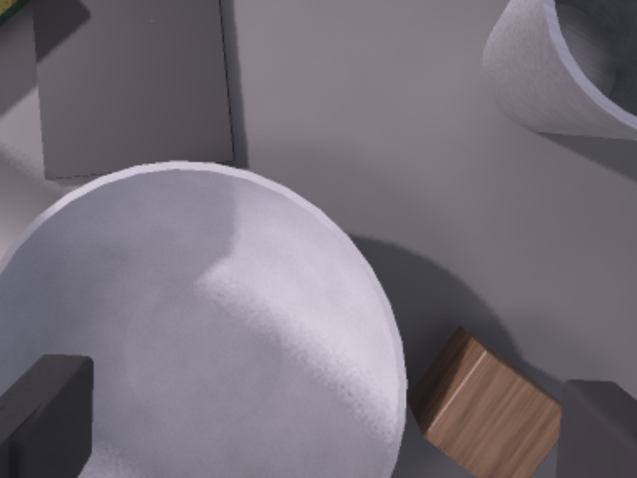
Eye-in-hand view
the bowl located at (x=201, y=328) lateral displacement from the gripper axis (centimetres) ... left by 4.6
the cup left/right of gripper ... right
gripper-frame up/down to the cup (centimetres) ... up by 10.4
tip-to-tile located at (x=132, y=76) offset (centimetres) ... left by 7.8, then up by 7.7, then forward by 15.5
